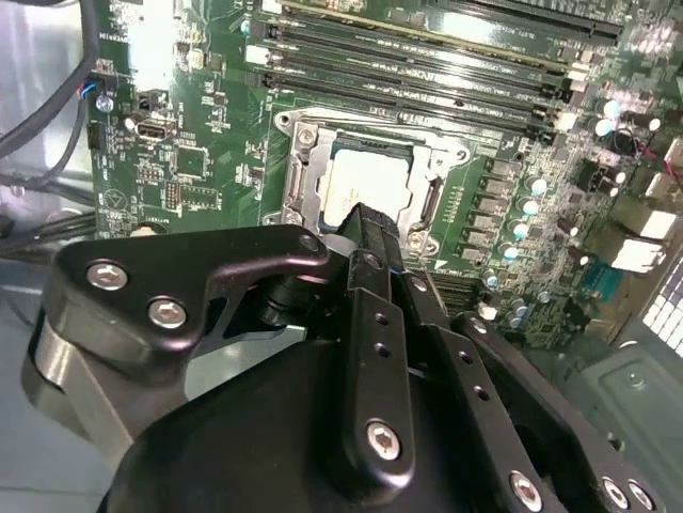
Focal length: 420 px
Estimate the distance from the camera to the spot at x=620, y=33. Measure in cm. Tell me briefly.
It's roughly 19.3 cm from the lens.
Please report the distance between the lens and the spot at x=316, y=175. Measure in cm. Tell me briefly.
About 22.2 cm from the camera.
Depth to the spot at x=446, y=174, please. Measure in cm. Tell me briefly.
22.7 cm from the camera.
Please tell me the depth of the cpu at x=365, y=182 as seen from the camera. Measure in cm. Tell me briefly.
Close to 22.3 cm.
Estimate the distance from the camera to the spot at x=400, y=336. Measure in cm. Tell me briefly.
9.4 cm from the camera.
